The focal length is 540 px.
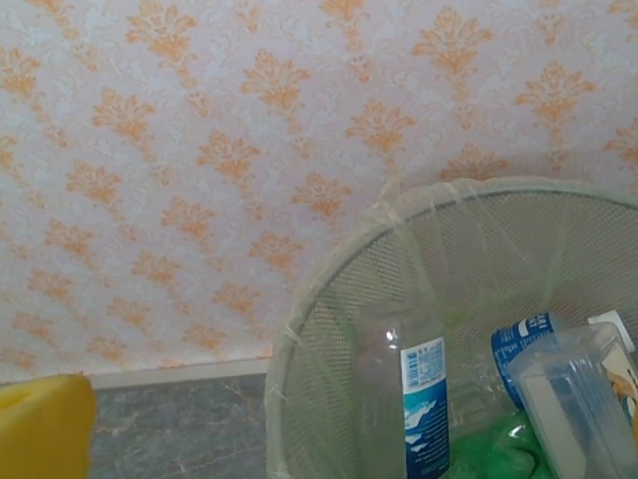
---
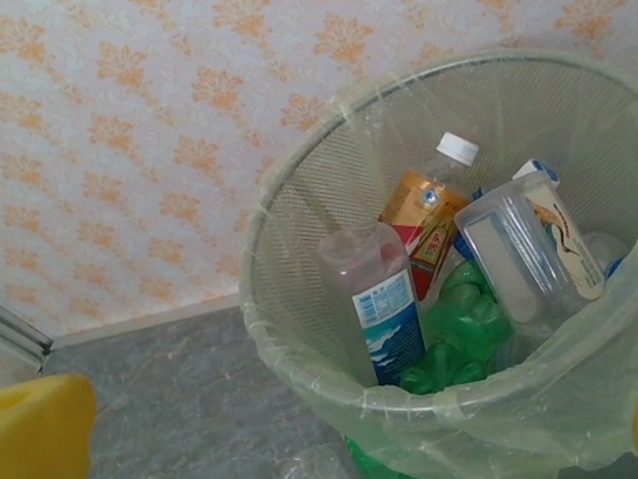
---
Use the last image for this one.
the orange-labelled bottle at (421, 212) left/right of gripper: Right.
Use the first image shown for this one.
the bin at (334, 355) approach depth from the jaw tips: 0.198 m.
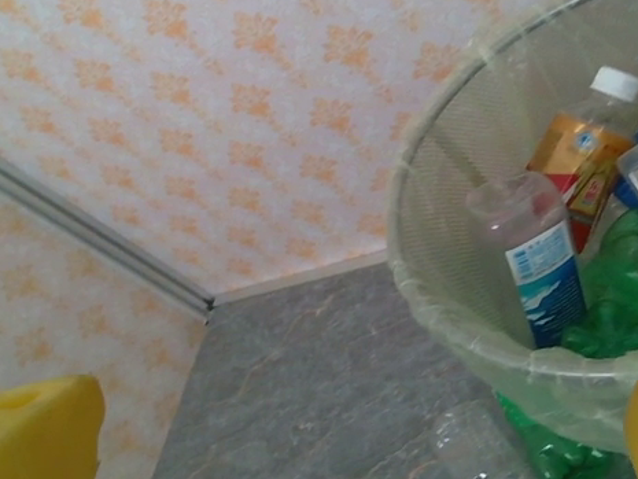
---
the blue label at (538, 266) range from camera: 0.321 m.
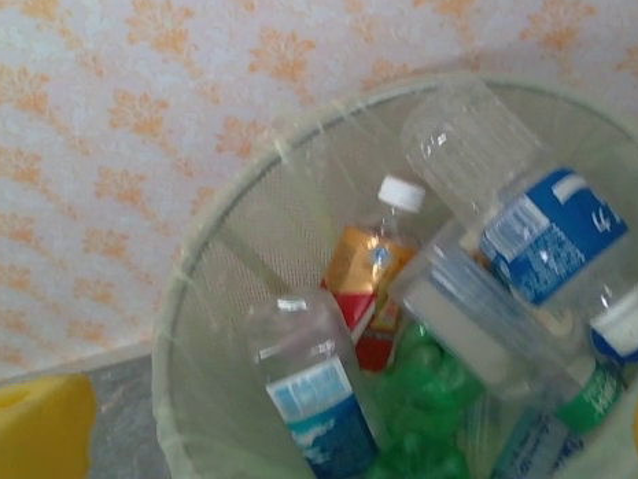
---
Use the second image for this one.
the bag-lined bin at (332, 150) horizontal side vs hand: Left.
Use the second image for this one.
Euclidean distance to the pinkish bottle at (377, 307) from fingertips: 0.255 m.
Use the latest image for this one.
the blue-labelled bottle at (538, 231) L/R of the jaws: Right.
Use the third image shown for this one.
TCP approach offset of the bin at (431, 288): 0.176 m.
